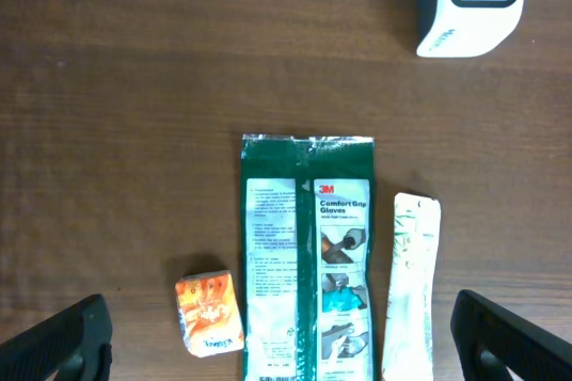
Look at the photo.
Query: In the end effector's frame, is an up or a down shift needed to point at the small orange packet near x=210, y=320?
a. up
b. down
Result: b
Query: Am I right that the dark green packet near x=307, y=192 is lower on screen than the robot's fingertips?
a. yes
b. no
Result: b
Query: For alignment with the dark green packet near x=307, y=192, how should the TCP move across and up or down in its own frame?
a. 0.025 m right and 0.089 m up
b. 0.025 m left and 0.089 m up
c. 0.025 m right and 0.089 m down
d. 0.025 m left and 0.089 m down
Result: c
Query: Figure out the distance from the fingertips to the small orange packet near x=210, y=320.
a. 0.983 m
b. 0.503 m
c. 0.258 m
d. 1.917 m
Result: c
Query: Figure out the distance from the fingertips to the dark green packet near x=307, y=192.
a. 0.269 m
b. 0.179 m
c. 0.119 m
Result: a
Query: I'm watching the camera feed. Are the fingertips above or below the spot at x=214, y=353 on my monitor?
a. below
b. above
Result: b
